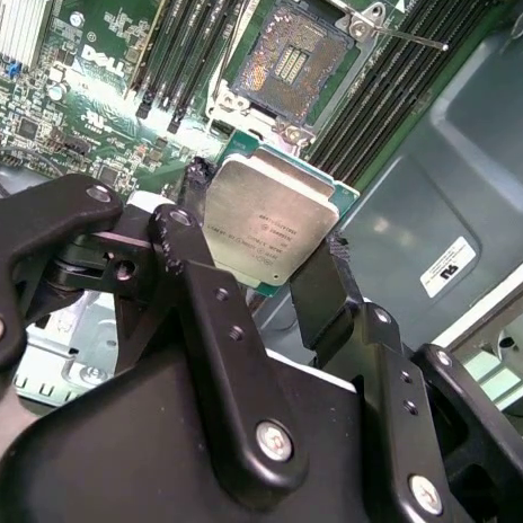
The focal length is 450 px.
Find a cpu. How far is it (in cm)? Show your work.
Pixel: (272, 223)
Edge pixels: (208, 188), (316, 246)
Apparent span = sqrt((316 - 208)^2 + (246 - 188)^2) = 123 px
Real span ≈ 4.2 cm
Distance = focal length * real span / apparent span = 450 * 4.2 / 123 = 15.4 cm
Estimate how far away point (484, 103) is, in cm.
24.2
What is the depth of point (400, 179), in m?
0.281
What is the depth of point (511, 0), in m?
0.243
